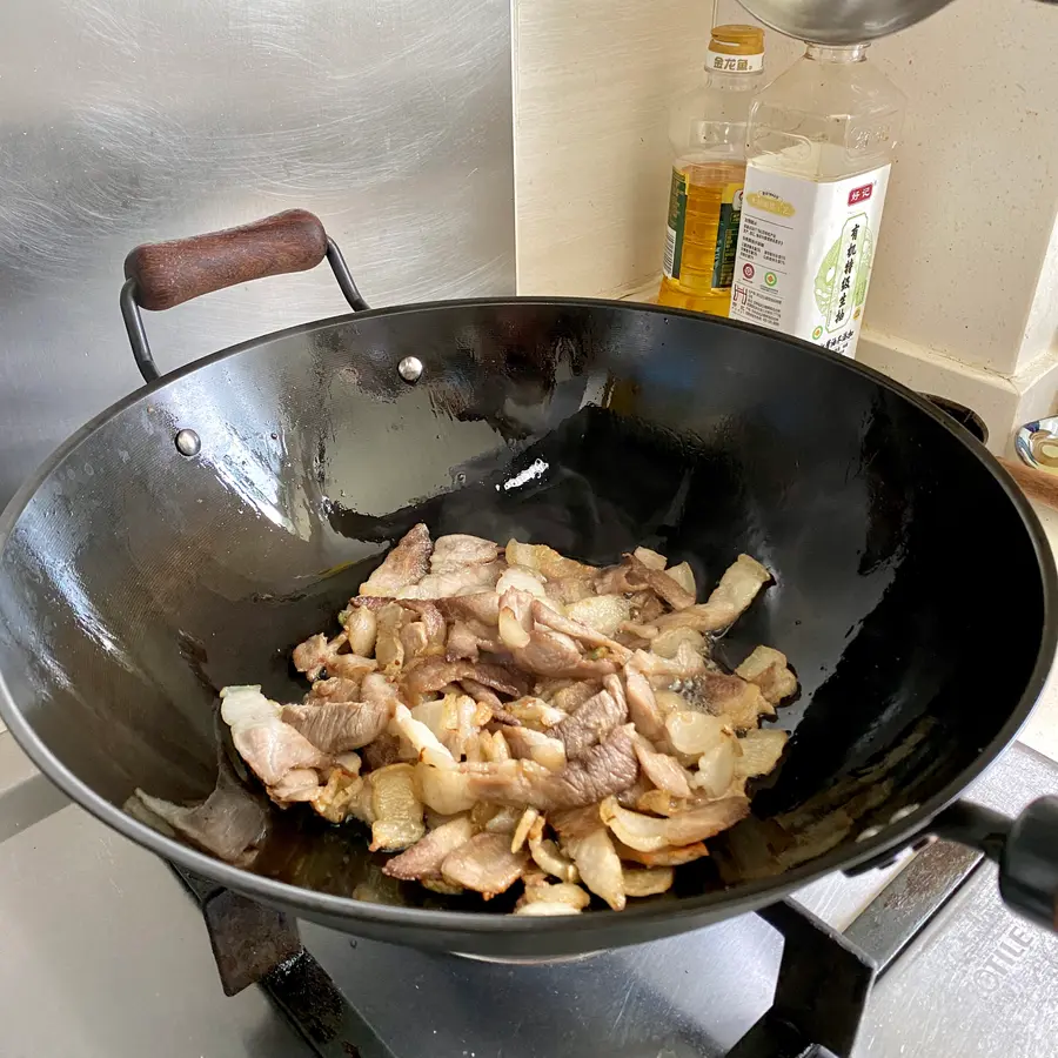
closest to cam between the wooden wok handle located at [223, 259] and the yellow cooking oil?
wooden wok handle
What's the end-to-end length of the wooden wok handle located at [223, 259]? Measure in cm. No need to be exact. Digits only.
9
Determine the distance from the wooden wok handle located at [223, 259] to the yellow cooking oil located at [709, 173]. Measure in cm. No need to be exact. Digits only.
32
